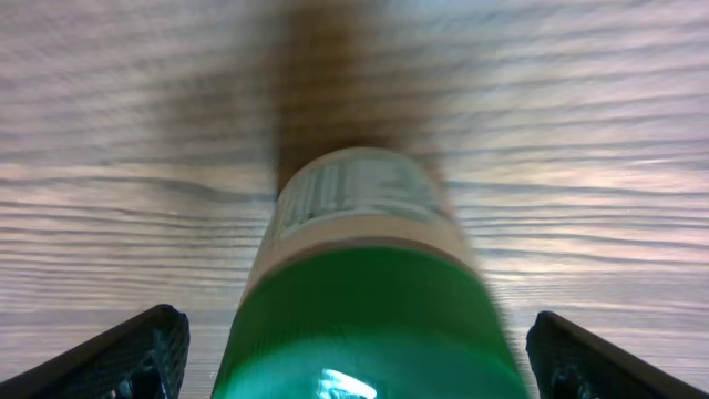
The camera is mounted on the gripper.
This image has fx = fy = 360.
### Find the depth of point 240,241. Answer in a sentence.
In this image, the depth of point 240,241 is roughly 14.8 cm.

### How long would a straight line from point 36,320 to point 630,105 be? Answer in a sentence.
Point 36,320 and point 630,105 sit about 26.5 cm from each other.

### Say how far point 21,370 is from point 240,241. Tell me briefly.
Straight-line distance, point 21,370 to point 240,241: 14.9 cm.

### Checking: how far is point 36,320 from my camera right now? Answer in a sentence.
In camera coordinates, point 36,320 has a depth of 16.8 cm.

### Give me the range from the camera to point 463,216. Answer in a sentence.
As far as I can tell, point 463,216 is 14.3 cm from the camera.

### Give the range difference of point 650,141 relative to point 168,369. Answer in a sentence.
Point 650,141 sits deeper in the scene than point 168,369, by 3.7 cm.

